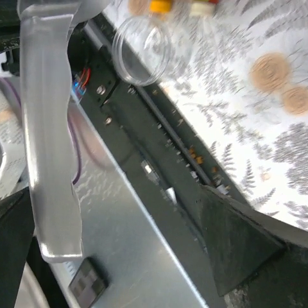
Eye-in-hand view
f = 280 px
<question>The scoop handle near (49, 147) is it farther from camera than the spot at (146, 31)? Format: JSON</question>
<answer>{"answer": false}</answer>
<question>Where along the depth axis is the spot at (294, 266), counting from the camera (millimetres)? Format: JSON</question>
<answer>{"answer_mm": 71}</answer>
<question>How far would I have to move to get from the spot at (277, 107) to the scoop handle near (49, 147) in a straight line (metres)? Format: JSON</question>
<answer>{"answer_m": 0.273}</answer>
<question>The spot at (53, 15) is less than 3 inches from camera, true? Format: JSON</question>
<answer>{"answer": false}</answer>
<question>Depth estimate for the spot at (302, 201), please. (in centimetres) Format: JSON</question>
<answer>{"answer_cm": 32.3}</answer>
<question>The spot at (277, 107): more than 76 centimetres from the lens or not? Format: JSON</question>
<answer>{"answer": false}</answer>
